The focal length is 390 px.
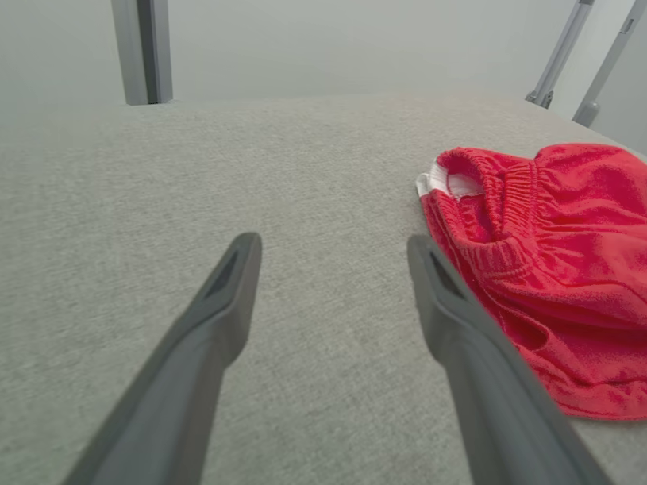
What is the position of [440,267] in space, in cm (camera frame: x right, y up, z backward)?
(2.8, -0.6, -9.1)

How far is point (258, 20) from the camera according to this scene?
1.956 feet

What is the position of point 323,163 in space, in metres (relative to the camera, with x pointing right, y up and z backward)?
(0.000, 0.055, -0.268)

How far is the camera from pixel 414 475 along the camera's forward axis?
0.431 feet

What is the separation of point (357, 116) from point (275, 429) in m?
0.28

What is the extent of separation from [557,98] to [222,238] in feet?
4.14

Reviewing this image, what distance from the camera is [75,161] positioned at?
0.748ft

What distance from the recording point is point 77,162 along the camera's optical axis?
0.749 feet

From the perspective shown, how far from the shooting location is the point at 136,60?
1.822 ft

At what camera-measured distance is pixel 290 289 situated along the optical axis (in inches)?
7.01

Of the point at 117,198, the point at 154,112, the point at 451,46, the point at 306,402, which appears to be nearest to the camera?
the point at 306,402

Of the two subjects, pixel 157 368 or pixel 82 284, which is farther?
pixel 82 284

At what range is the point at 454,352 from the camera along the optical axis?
0.250ft

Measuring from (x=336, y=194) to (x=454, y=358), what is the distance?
0.17 m

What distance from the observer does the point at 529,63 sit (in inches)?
38.55

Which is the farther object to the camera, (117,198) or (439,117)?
(439,117)

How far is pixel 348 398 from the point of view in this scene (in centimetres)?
14.6

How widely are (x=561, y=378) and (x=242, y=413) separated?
0.13 metres

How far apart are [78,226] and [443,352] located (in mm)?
178

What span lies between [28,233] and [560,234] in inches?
9.95

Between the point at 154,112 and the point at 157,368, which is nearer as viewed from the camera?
the point at 157,368

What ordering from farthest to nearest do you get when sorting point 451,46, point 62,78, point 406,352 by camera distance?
point 451,46, point 62,78, point 406,352

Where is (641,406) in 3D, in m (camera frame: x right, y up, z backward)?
(0.133, -0.069, -0.155)
